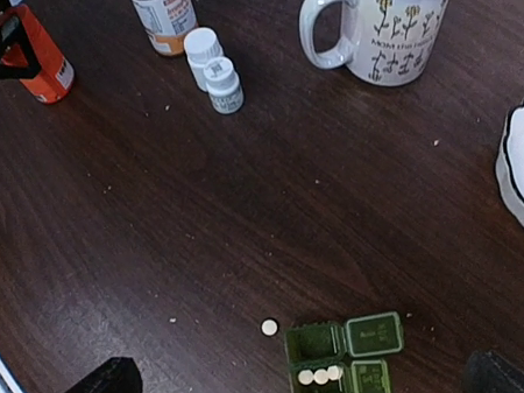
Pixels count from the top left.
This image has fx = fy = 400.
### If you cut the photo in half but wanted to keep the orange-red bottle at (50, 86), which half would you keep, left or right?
Left.

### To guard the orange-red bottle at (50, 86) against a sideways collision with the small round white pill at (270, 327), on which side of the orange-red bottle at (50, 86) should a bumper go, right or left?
Right.

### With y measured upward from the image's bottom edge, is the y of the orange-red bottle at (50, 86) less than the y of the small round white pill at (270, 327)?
No.

